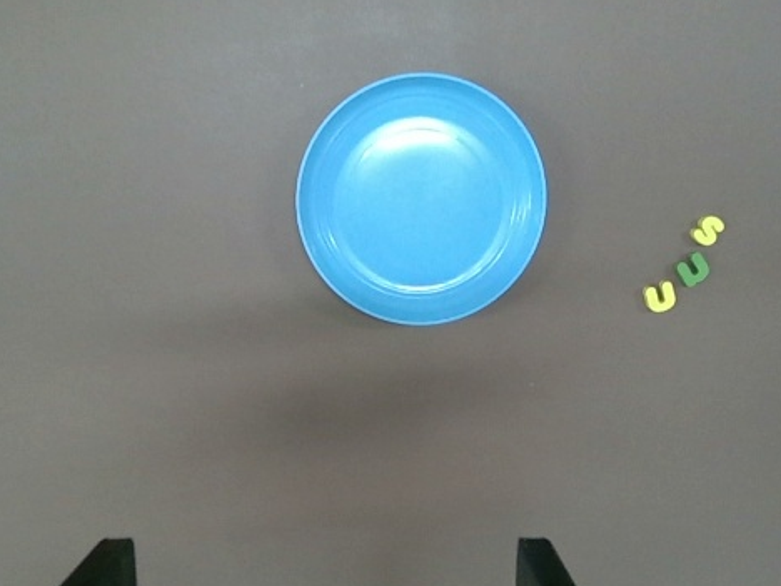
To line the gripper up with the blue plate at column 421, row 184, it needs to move 5.2 cm to the right.
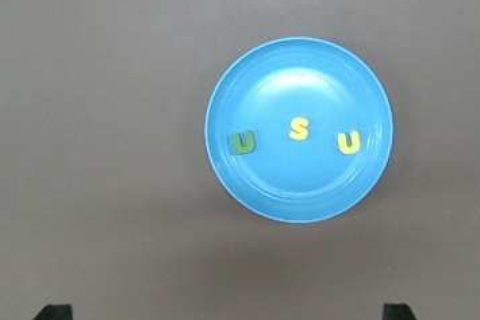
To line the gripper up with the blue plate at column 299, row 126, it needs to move 5.0 cm to the right.
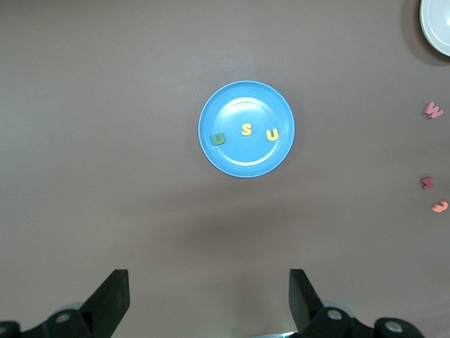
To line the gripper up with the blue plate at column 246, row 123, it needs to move 5.0 cm to the right.
